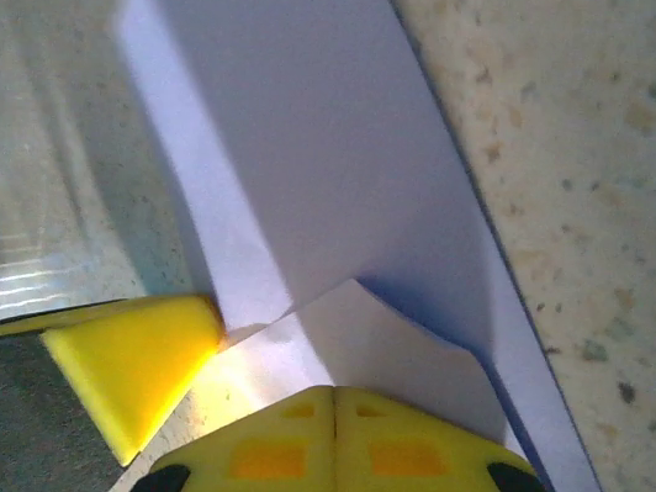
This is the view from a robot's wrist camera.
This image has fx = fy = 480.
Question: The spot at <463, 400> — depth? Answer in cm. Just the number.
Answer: 7.6

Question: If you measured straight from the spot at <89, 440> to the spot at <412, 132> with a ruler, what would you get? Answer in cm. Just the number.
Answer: 9.4

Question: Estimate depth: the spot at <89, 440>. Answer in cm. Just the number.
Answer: 10.5

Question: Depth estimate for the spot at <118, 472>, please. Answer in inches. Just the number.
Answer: 4.2

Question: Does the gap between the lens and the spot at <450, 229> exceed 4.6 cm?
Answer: yes

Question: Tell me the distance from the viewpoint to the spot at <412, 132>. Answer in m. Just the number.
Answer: 0.077

